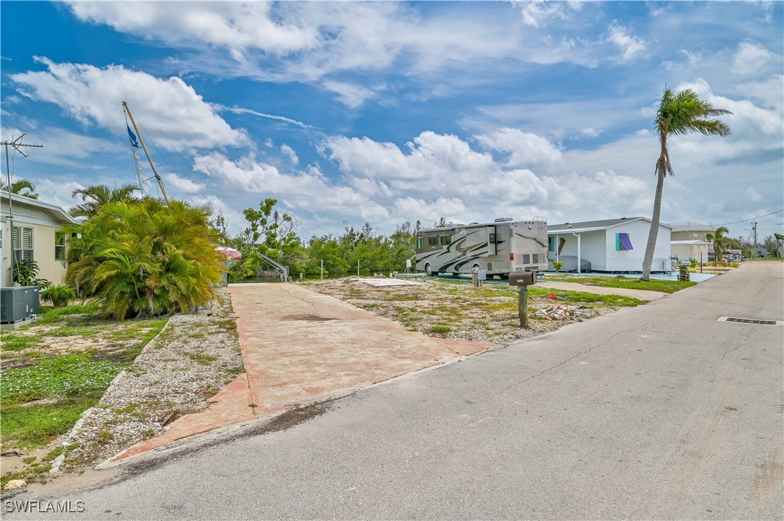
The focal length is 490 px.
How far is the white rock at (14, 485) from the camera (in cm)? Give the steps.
Edge pixels: (3, 487), (26, 482)
Actual size ≈ 15.8 cm
Size in pixels = √((26 - 3)² + (487 - 482)²) = 24 px
Distance = focal length × actual size / size in pixels = 490 × 15.8 / 24 = 322.6 cm
